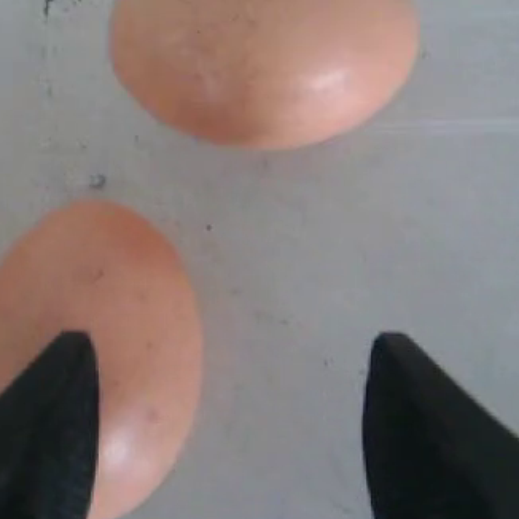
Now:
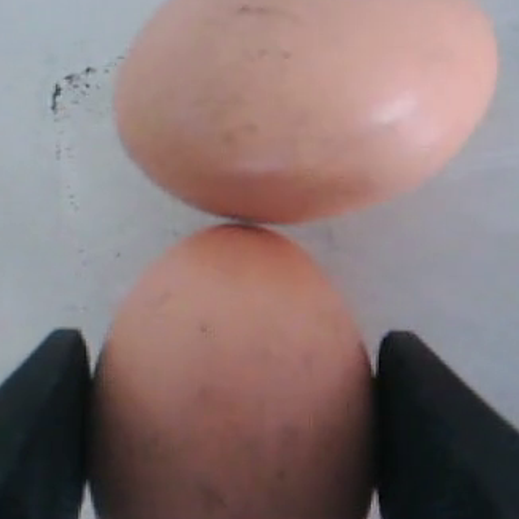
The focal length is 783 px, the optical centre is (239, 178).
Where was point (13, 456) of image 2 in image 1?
on the gripper
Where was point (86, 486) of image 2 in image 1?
on the gripper
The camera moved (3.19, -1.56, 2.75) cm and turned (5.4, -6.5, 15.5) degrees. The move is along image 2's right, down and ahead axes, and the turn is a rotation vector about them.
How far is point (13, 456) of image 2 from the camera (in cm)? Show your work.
Match in image 1: it moves with the camera, so can't triangulate
Estimated depth ≈ 8.3 cm
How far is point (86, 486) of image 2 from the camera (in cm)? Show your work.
Match in image 1: it moves with the camera, so can't triangulate
Estimated depth ≈ 11.3 cm
